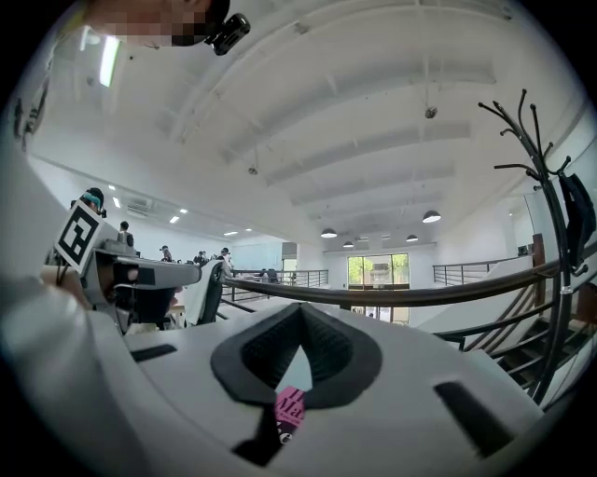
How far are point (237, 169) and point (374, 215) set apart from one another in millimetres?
5030

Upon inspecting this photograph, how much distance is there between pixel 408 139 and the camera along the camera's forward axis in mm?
2230

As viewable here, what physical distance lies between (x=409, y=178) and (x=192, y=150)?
215.63 inches

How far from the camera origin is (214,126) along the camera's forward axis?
2066mm

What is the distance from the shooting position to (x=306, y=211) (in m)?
5.64

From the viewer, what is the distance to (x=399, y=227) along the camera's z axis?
17.778 feet

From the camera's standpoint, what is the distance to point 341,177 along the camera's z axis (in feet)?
12.35

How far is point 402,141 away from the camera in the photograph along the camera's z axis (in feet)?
7.58

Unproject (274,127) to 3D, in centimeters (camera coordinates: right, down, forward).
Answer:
(-49.4, -204.0, 229.1)

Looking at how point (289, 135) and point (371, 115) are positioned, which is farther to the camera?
point (289, 135)

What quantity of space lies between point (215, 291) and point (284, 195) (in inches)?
175.80

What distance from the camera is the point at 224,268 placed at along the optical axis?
39.50 inches

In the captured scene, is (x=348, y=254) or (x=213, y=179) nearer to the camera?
(x=213, y=179)

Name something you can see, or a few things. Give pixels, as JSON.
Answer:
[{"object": "pink book", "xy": [287, 410]}]

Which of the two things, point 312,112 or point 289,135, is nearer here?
point 312,112

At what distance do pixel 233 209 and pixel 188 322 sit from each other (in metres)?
3.06

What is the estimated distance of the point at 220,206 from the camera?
119.77 inches

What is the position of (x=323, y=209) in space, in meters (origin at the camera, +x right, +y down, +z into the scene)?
(0.882, -0.939, 5.342)
